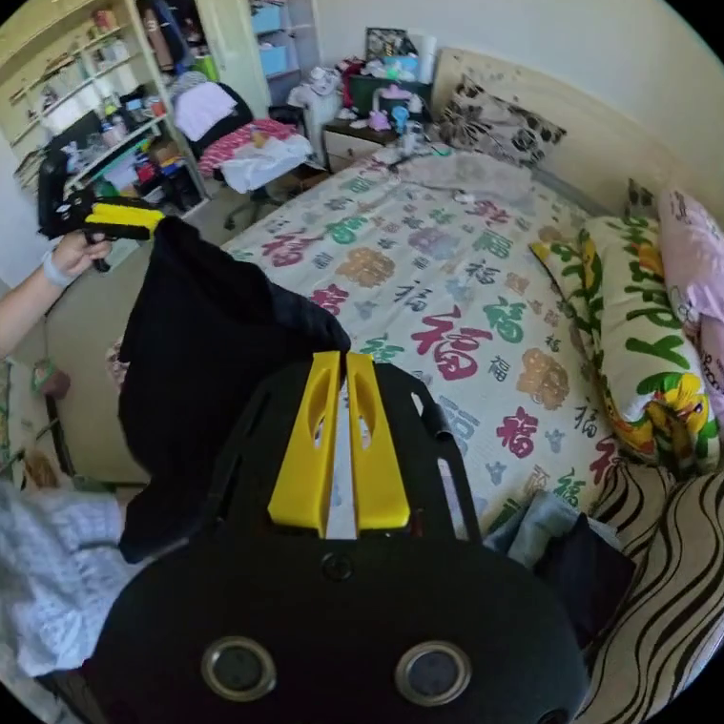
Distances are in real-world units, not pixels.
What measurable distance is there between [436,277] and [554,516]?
2.404ft

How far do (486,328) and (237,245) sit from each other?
0.94 metres

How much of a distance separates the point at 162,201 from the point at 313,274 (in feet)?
7.62

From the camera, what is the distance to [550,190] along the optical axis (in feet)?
3.58

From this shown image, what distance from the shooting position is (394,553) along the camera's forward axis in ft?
0.16

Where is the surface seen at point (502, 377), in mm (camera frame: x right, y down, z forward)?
(379, 41, 673)

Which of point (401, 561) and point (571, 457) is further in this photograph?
point (571, 457)

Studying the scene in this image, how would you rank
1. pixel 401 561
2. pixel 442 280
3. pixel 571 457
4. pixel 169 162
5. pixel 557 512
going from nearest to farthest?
pixel 401 561 → pixel 557 512 → pixel 571 457 → pixel 442 280 → pixel 169 162

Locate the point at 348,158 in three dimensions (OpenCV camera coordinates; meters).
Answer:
(-0.070, -1.341, 1.481)

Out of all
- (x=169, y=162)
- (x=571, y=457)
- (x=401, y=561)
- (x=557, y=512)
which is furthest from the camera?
(x=169, y=162)

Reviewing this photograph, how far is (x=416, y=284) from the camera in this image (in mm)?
803

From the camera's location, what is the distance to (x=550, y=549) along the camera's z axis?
0.40 meters

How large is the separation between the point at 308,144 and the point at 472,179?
0.93m

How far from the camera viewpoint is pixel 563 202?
3.422 feet

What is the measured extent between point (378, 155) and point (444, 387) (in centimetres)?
127.9

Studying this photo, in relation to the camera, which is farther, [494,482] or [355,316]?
[355,316]

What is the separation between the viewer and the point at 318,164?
5.451ft

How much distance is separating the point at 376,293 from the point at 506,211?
30.09 inches

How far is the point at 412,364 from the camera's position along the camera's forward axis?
68.8 centimetres

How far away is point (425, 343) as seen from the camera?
71.3 cm

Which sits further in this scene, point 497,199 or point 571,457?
point 497,199

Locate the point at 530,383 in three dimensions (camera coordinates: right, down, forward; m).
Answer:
(0.471, 0.061, 0.666)

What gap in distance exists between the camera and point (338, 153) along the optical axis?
1.50 m
